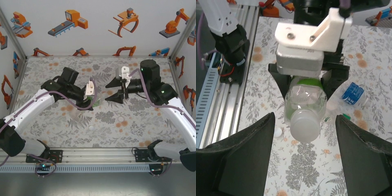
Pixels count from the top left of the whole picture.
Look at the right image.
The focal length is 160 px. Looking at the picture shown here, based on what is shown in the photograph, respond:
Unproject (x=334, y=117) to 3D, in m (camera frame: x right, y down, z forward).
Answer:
(0.130, 0.064, 0.508)

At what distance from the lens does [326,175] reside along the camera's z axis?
16.97 inches

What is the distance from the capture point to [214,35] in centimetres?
45.7

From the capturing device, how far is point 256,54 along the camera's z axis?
0.61 m

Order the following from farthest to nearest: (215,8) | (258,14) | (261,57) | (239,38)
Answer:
(258,14)
(261,57)
(239,38)
(215,8)

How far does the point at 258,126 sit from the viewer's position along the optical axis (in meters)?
0.11

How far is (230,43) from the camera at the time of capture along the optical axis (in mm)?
470

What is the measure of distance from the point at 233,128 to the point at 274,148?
0.14 metres

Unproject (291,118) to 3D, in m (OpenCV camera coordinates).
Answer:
(-0.002, 0.024, 0.185)

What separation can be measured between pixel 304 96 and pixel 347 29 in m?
0.10

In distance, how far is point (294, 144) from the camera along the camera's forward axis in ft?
1.53

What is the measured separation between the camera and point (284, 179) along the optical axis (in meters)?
0.42

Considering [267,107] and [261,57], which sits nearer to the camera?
[267,107]

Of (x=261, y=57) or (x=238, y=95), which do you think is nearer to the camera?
(x=238, y=95)

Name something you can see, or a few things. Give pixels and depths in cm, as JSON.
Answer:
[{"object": "white cap", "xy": [305, 127], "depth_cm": 17.2}, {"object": "green-label bottle", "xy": [305, 95], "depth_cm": 20.6}]

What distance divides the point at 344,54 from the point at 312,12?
0.47 m

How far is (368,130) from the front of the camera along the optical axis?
19.42 inches

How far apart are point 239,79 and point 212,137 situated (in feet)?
0.65
